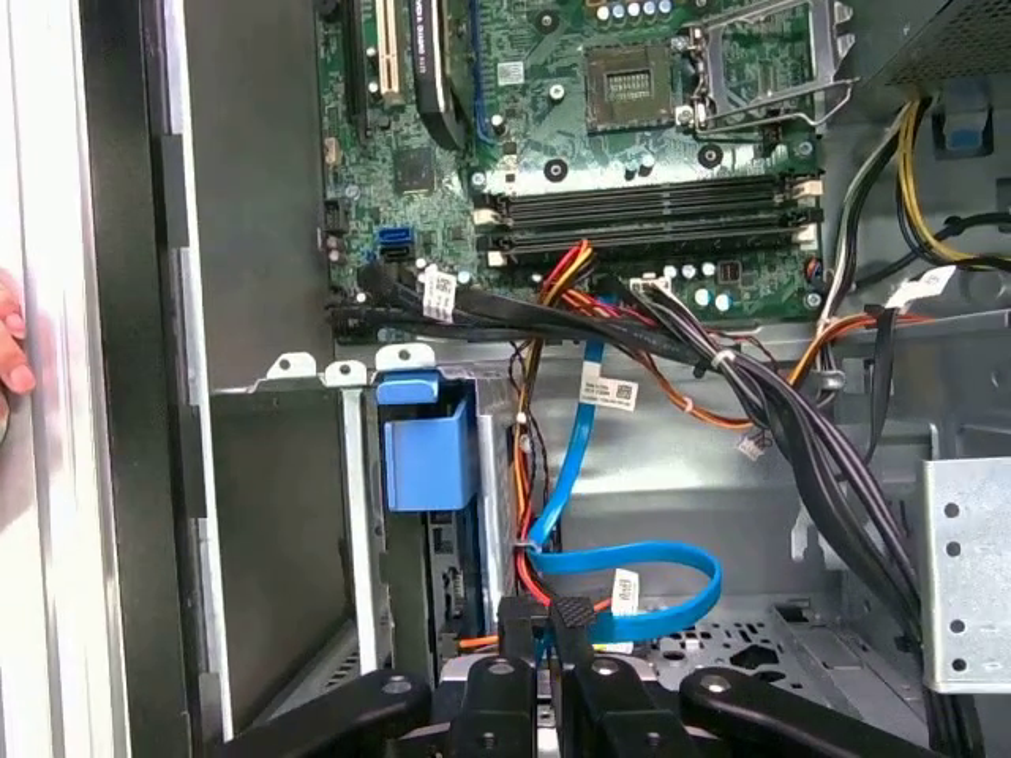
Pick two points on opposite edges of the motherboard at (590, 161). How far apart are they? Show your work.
True size ≈ 24.3 cm
Edges: (324, 161), (819, 161)
Size in pixels = 819 - 324 = 495 px
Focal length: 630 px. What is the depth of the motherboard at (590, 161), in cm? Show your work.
Distance = focal length * true size / size in pixels = 630 * 24.3 / 495 = 30.9 cm
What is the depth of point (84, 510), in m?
0.368
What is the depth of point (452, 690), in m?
0.116
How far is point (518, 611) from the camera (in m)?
0.151
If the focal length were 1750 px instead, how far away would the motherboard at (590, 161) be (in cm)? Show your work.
Distance = focal length * true size / size in pixels = 1750 * 24.3 / 495 = 85.9 cm
